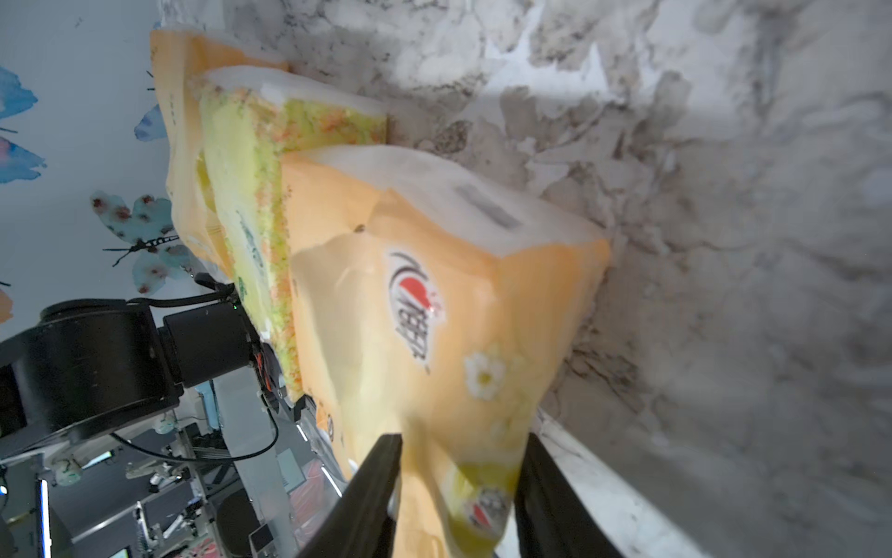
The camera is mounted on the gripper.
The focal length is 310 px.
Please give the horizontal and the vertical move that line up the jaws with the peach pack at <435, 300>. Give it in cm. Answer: 0.3 to the left and 5.6 up
